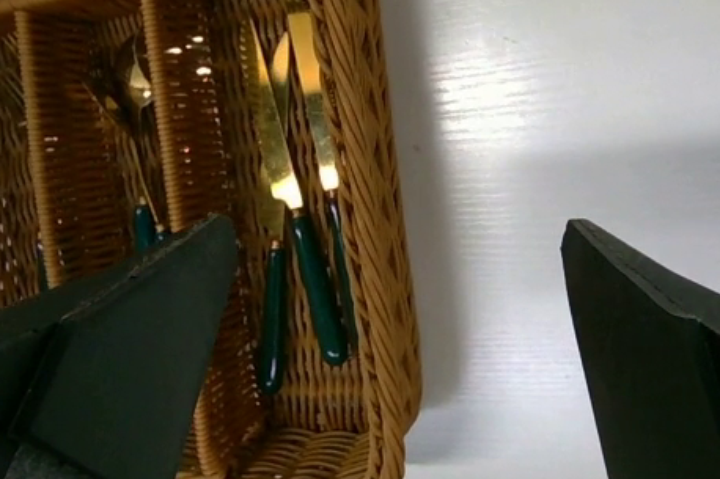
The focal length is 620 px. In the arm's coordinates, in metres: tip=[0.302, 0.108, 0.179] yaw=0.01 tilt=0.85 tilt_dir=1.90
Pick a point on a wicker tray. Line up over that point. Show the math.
Wicker tray: pixel (13, 157)
Where the gripper would land: (524, 168)
Gap right in the picture ≈ -0.330 m
Gap up in the picture ≈ -0.003 m
Picture right, in the arm's axes = (cos(yaw), sin(yaw)) = (cos(0.01), sin(0.01)) = (1.000, 0.010)
Picture up, in the arm's axes = (-sin(yaw), cos(yaw)) = (-0.010, 1.000)
Move = gap right × picture right + gap up × picture up = -0.330 × (1.000, 0.010) + (-0.003) × (-0.010, 1.000) = (-0.330, -0.006) m
New position = tip + move = (0.302, 0.108) + (-0.330, -0.006) = (-0.028, 0.102) m
Length of the move = √((-0.330)² + (-0.006)²) = 0.330 m
Lined up to begin with (within 0.02 m)? 0.330 ≥ 0.02, so no
